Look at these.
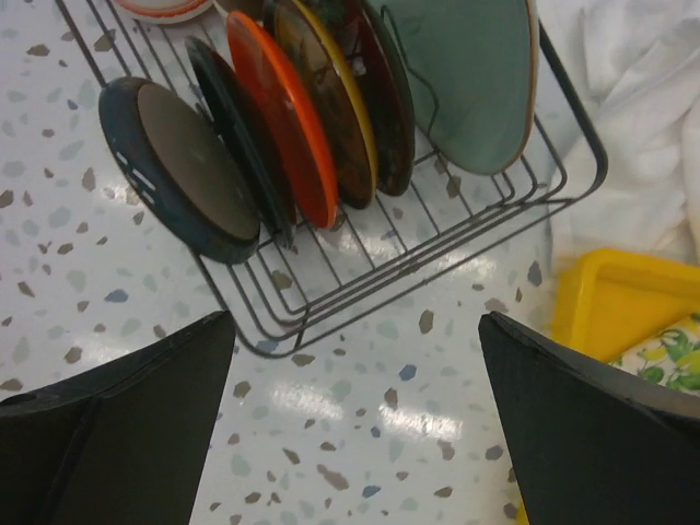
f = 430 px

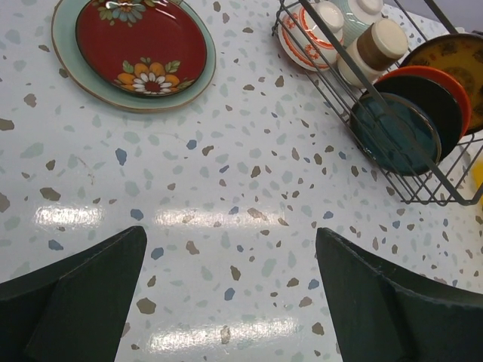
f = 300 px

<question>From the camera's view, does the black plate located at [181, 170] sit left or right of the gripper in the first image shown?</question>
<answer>left</answer>
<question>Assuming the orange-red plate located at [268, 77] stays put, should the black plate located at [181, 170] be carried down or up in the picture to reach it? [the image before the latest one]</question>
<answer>up</answer>
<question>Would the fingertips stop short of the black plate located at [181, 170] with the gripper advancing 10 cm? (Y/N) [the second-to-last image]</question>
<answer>Y.</answer>
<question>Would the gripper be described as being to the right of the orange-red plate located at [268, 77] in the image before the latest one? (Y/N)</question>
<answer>Y.</answer>
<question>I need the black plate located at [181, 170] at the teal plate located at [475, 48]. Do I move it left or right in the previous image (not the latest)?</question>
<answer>right</answer>
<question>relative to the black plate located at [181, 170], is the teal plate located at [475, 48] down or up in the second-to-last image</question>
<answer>up</answer>
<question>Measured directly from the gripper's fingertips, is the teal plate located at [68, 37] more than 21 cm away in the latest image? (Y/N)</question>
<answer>Y.</answer>
